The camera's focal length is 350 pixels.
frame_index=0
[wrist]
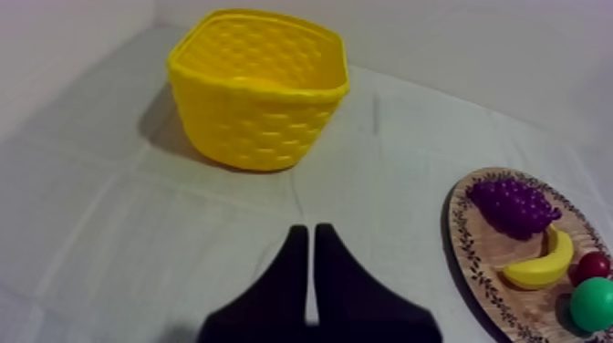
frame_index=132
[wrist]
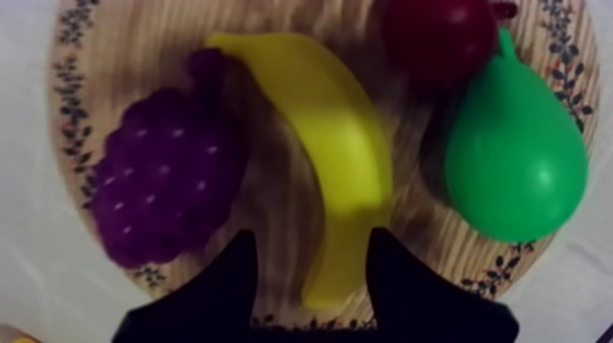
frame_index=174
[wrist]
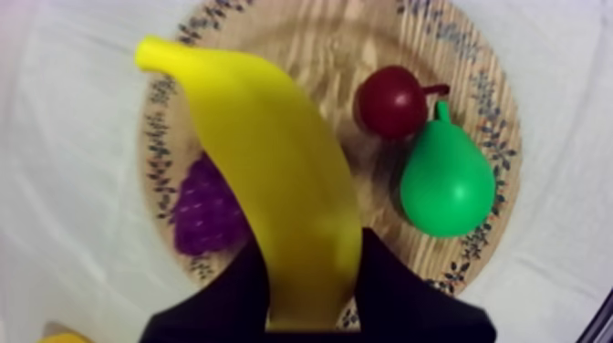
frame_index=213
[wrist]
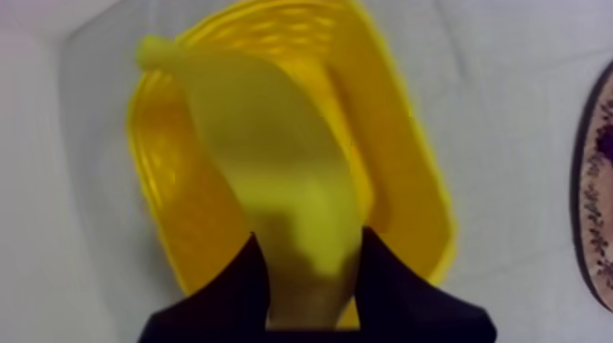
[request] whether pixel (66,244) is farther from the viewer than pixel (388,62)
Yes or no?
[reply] Yes.
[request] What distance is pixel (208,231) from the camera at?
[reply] Roughly 28 centimeters.
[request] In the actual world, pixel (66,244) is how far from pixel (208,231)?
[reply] Roughly 25 centimeters.
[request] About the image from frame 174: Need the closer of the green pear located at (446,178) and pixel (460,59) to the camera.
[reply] The green pear located at (446,178).
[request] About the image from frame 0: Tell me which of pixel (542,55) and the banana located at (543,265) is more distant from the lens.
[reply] Pixel (542,55).
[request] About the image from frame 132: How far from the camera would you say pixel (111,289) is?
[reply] Roughly 24 centimeters.
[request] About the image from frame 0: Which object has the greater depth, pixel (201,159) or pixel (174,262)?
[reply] Pixel (201,159).
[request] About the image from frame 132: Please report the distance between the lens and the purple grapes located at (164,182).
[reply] Roughly 14 centimeters.
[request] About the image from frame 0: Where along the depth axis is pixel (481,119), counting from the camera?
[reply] Roughly 63 centimeters.
